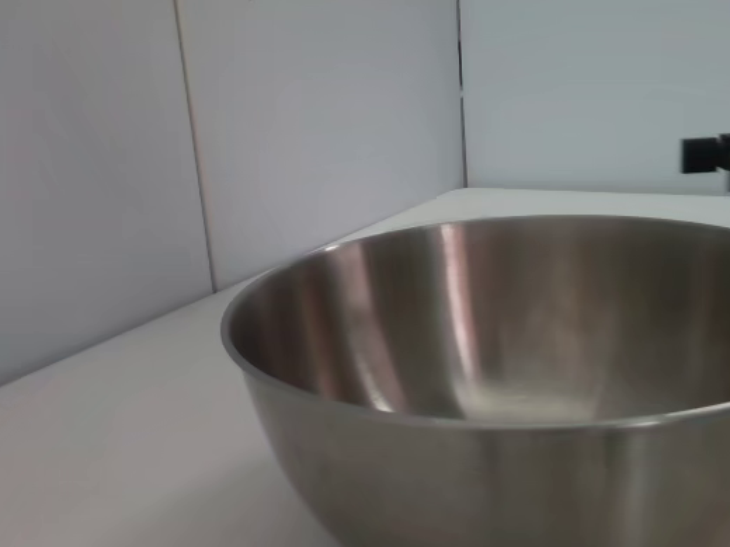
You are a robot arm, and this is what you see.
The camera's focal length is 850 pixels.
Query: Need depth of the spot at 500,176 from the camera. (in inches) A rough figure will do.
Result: ~36 inches.
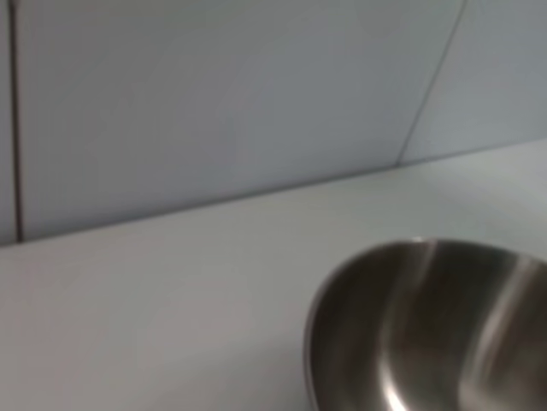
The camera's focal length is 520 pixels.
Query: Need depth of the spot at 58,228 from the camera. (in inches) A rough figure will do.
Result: ~15 inches.
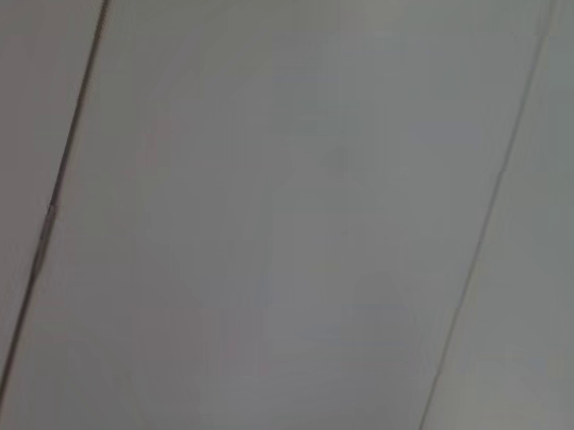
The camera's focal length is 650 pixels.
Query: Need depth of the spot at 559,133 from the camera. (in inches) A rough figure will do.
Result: ~25 inches.
